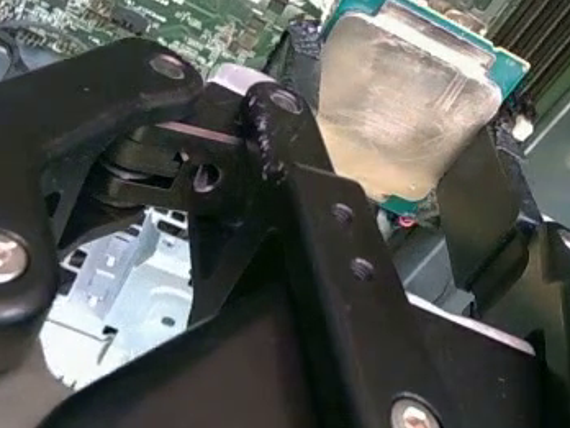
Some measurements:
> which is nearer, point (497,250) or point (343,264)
Point (343,264)
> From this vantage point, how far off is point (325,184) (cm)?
9.1 cm
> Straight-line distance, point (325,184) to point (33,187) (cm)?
3.7 cm
